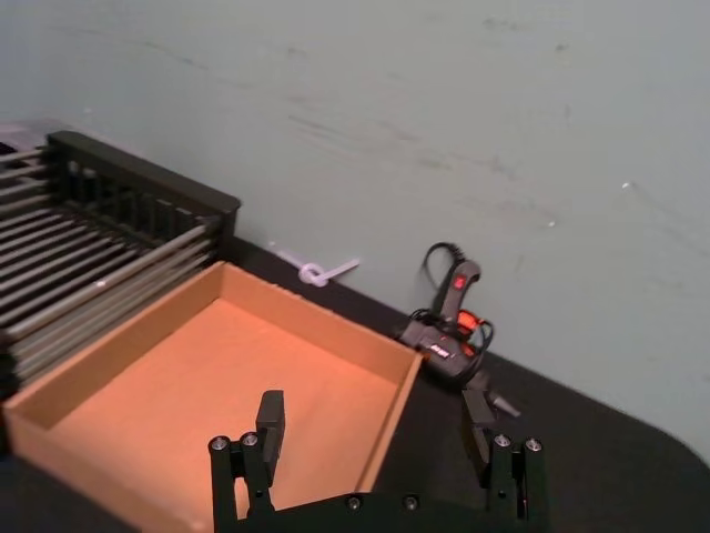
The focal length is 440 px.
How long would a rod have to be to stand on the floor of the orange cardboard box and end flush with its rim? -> 36 millimetres.
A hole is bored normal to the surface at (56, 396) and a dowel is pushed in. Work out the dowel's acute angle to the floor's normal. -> 89 deg.
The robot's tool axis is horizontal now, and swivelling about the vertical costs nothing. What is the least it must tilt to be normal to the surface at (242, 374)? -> 89 deg.
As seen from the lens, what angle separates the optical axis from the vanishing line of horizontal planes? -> 31 deg.
